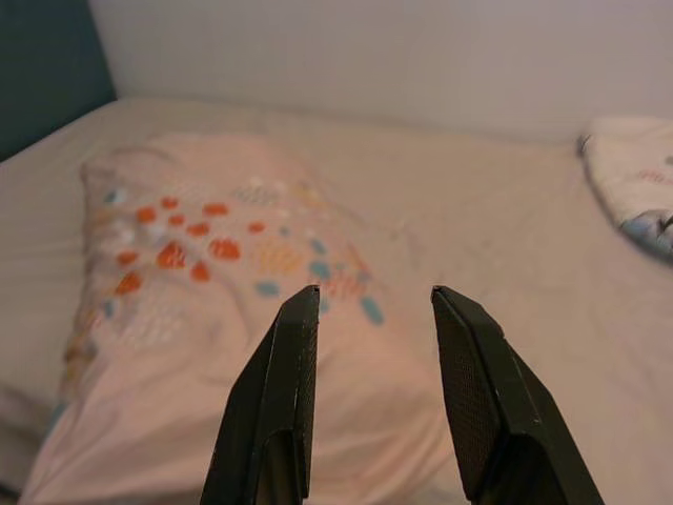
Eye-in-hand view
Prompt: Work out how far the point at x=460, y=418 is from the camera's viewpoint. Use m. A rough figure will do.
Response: 0.09 m

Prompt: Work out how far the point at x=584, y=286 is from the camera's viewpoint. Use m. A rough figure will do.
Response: 0.66 m

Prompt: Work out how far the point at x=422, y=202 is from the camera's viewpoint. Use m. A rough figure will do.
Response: 0.83 m

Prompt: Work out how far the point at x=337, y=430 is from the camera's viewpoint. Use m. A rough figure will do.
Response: 0.40 m

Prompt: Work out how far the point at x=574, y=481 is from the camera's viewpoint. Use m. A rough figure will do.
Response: 0.06 m

